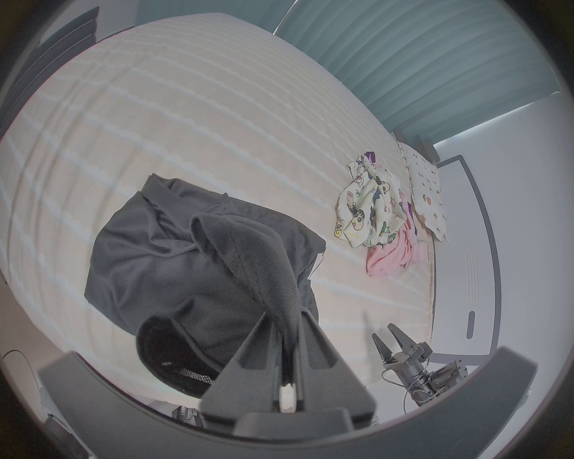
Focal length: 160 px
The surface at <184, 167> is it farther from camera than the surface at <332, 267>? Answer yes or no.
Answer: no
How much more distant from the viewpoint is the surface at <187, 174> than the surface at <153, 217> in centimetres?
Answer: 5.0 cm
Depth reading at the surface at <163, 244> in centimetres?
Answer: 15.0 cm
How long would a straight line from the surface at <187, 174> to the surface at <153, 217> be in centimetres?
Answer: 8.5 cm
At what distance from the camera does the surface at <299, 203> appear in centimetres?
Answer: 29.2 cm
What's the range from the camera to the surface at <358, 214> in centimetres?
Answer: 32.5 cm
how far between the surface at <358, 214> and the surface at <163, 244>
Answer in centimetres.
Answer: 35.2 cm
